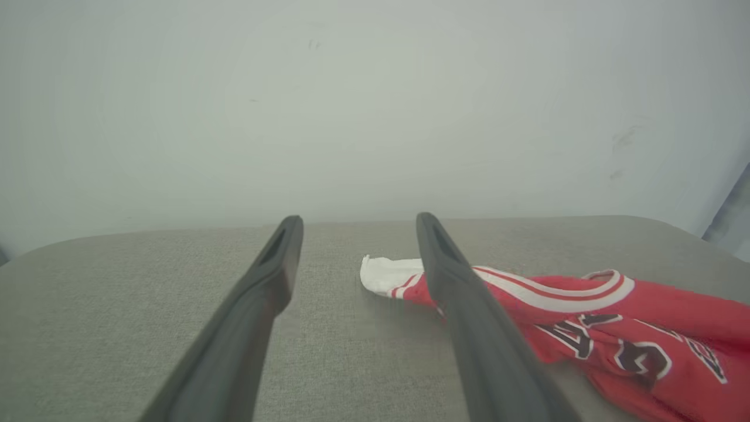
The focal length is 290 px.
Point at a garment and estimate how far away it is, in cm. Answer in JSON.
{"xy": [654, 337], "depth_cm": 18.6}
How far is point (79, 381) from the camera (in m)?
0.204
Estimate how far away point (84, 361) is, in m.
0.219
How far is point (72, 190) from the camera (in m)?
0.517
